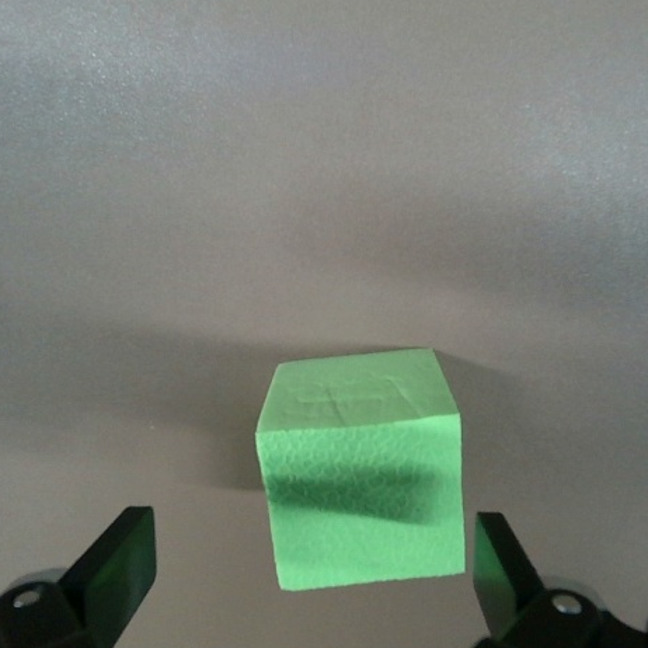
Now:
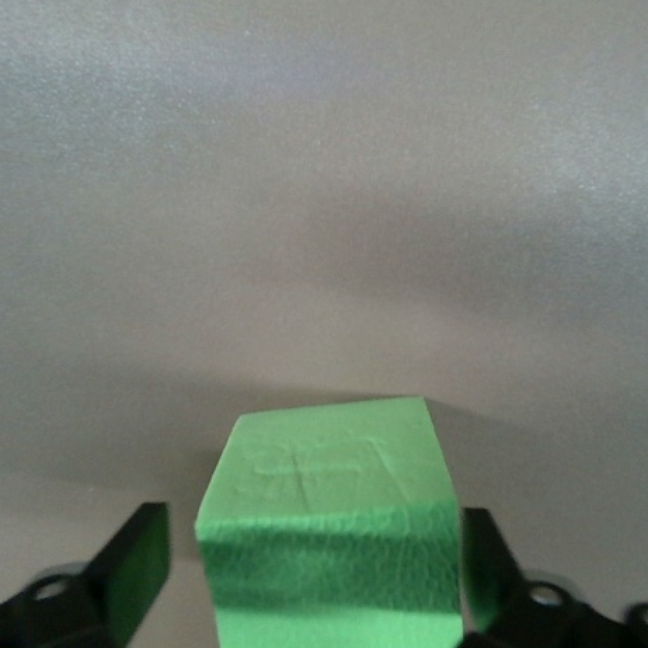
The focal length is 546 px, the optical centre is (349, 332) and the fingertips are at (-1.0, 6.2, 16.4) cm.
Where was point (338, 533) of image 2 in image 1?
[367, 441]
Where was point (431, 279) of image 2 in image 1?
[439, 249]
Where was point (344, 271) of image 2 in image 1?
[366, 242]
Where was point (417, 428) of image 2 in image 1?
[427, 370]
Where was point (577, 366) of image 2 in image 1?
[561, 324]
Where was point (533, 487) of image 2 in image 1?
[523, 425]
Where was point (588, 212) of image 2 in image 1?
[570, 193]
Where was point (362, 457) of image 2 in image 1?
[384, 390]
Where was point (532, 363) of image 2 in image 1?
[524, 321]
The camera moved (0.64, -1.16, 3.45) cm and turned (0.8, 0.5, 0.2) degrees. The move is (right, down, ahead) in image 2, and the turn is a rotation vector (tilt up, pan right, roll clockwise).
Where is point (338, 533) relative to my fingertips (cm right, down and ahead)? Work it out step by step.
In image 1: (367, 441)
Lens distortion: small
Without the rotation = (367, 441) rotated by (-0.8, -0.5, -0.2) degrees = (363, 449)
Shift in y = 449 - 533 = -84 px
Pixels from centre = 449 - 332 = 117 px
Depth = (focal length * move down - pixels from centre * move ahead) / shift = (546 * (-1.16) - 117 * 3.45) / (-84) = (-633.36 - 403.65) / (-84) = -1037.01 / (-84) = 12.3 cm
Right of the camera = (x - centre x) * depth / focal length = (338 - 349) * 12.3 / 546 = -0.2 cm
Down from the camera = (y - centre y) * depth / focal length = (533 - 332) * 12.3 / 546 = 4.5 cm
From the fingertips = (right, down, depth) - fingertips = (-0.2, 4.5, 12.3) - (-1.0, 6.2, 16.4) = (0.8, -1.7, -4.1) cm
Would closing now pinch that exact spot? no
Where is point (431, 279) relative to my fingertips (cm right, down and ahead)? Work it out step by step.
In image 1: (439, 249)
Lens distortion: small
Without the rotation = (439, 249) rotated by (-0.8, -0.5, -0.2) degrees = (434, 257)
Shift in y = 257 - 279 = -22 px
Pixels from centre = 257 - 332 = -75 px
Depth = (focal length * move down - pixels from centre * move ahead) / shift = (546 * (-1.16) - (-75) * 3.45) / (-22) = (-633.36 - (-258.75)) / (-22) = -374.61 / (-22) = 17.0 cm
Right of the camera = (x - centre x) * depth / focal length = (431 - 349) * 17.0 / 546 = 2.6 cm
Down from the camera = (y - centre y) * depth / focal length = (279 - 332) * 17.0 / 546 = -1.7 cm
From the fingertips = (right, down, depth) - fingertips = (2.6, -1.7, 17.0) - (-1.0, 6.2, 16.4) = (3.6, -7.9, 0.6) cm
Would closing now pinch that exact spot? no
